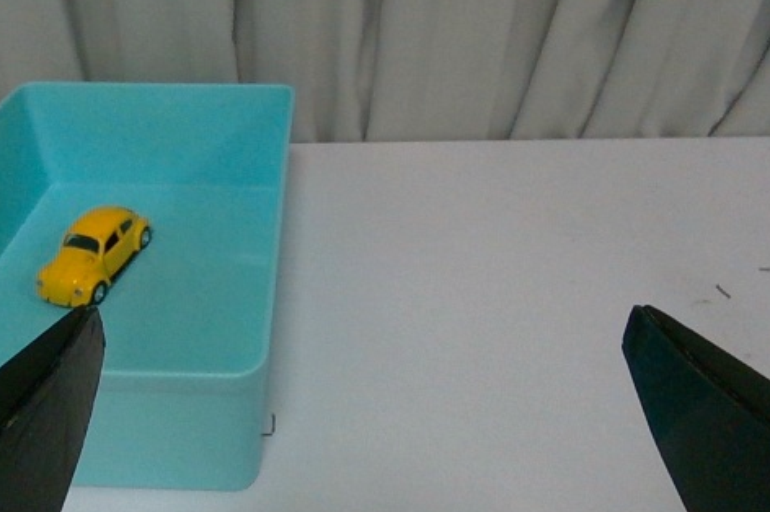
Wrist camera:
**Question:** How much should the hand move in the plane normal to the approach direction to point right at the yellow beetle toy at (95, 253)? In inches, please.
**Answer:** left 5.8 in; down 8.1 in

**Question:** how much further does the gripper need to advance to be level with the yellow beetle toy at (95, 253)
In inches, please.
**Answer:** 11.3 in

